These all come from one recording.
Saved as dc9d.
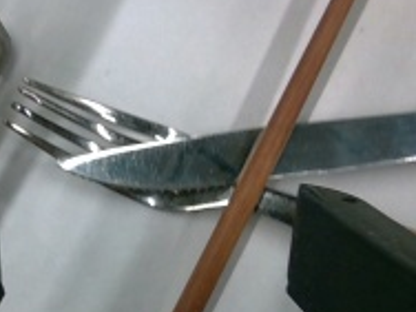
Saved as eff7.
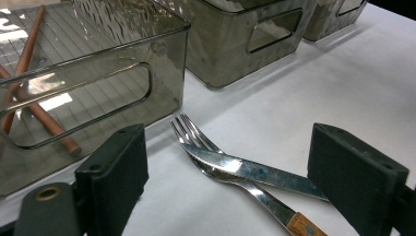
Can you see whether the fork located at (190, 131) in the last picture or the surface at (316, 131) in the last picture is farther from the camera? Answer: fork located at (190, 131) in the last picture
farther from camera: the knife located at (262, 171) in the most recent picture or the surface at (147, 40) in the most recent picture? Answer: knife located at (262, 171) in the most recent picture
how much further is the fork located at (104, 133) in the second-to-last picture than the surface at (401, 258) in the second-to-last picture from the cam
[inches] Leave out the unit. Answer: 2.7
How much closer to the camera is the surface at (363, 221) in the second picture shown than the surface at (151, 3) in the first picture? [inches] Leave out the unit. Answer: 3.4
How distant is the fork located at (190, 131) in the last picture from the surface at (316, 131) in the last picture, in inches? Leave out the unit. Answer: 4.3
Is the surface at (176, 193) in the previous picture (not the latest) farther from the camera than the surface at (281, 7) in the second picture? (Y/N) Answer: N
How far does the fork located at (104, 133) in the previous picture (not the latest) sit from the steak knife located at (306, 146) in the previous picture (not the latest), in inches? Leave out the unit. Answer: 2.3
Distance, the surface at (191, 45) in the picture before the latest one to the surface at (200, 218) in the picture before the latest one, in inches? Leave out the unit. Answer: 2.2
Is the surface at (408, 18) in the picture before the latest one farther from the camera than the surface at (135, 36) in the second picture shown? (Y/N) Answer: N
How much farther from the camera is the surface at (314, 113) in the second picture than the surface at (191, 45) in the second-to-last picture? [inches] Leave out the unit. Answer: 2.9
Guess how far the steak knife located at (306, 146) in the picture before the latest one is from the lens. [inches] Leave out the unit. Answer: 5.6
